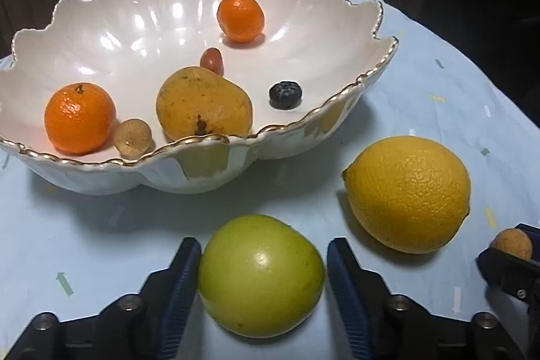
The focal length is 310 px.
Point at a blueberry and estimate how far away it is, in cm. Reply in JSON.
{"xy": [285, 93], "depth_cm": 19.6}
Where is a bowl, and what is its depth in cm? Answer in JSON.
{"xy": [122, 40], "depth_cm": 25.2}
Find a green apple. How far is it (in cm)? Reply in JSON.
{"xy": [260, 274], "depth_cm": 9.6}
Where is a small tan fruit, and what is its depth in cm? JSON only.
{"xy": [133, 141], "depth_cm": 16.2}
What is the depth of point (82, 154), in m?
0.162
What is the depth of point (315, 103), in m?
0.195
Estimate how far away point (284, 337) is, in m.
0.117
